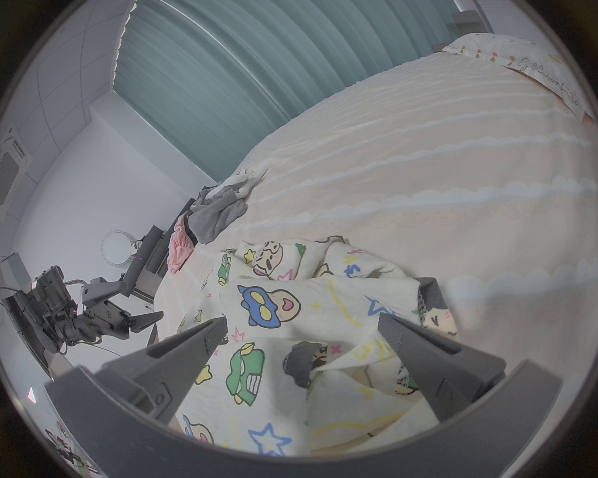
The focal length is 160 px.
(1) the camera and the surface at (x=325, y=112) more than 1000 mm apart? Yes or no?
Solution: no
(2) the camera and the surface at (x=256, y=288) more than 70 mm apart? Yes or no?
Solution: yes
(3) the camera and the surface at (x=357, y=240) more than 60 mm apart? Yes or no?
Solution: yes
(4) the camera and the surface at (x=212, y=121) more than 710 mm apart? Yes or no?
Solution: yes
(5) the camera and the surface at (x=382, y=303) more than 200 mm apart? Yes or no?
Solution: no
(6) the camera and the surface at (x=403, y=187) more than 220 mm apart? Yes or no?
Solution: no
